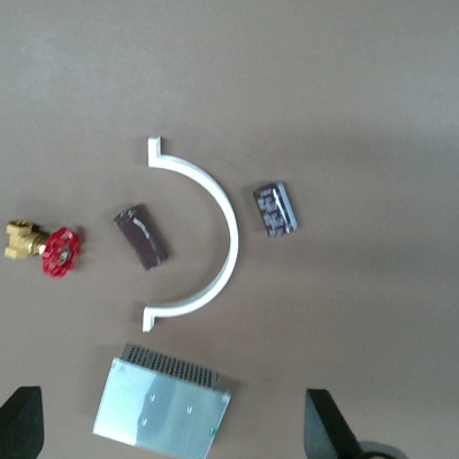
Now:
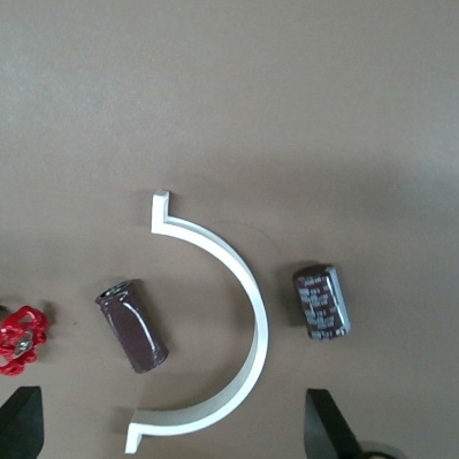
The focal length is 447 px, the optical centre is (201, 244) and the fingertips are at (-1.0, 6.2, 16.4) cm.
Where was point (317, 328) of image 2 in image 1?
[272, 227]
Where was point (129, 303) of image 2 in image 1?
[137, 221]
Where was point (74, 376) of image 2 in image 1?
[102, 280]
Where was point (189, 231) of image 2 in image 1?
[177, 164]
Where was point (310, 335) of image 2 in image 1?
[268, 234]
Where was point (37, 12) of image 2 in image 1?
[55, 12]
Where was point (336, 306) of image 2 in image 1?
[284, 210]
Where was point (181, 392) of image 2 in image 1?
[180, 286]
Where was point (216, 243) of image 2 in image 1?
[198, 172]
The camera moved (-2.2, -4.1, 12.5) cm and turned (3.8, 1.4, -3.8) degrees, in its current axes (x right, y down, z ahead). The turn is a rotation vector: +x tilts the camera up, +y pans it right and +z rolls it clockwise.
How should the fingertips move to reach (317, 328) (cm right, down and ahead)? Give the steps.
In image 1: (272, 227)
Lens distortion: small
Corrected for the turn = (272, 227) rotated by (-3.8, -1.4, 3.8) degrees = (261, 261)
Shift in y = 261 − 328 = -67 px
Pixels from centre = 261 − 244 = 17 px
Depth = (focal length × move down − pixels from centre × move ahead) / shift = (447 × (-4.1) − 17 × 12.5) / (-67) = (-1832.7 − 212.5) / (-67) = -2045.2 / (-67) = 30.5 cm
Right of the camera = (x − centre x) × depth / focal length = (317 − 201) × 30.5 / 447 = 7.9 cm
Down from the camera = (y − centre y) × depth / focal length = (328 − 244) × 30.5 / 447 = 5.7 cm
From the fingertips = (right, down, depth) − fingertips = (7.9, 5.7, 30.5) − (-1.0, 6.2, 16.4) = (8.9, -0.5, 14.1) cm
Would the fingertips close on that exact spot? no
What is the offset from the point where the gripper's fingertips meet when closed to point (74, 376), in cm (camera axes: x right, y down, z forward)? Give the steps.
In image 1: (102, 280)
Lens distortion: small
Corrected for the turn = (102, 280) rotated by (-3.8, -1.4, 3.8) degrees = (87, 303)
Shift in y = 303 − 376 = -73 px
Pixels from centre = 303 − 244 = 59 px
Depth = (focal length × move down − pixels from centre × move ahead) / shift = (447 × (-4.1) − 59 × 12.5) / (-73) = (-1832.7 − 737.5) / (-73) = -2570.2 / (-73) = 35.2 cm
Right of the camera = (x − centre x) × depth / focal length = (74 − 201) × 35.2 / 447 = -10.0 cm
Down from the camera = (y − centre y) × depth / focal length = (376 − 244) × 35.2 / 447 = 10.4 cm
From the fingertips = (right, down, depth) − fingertips = (-10.0, 10.4, 35.2) − (-1.0, 6.2, 16.4) = (-9.0, 4.2, 18.8) cm
Would the fingertips close on that exact spot? no
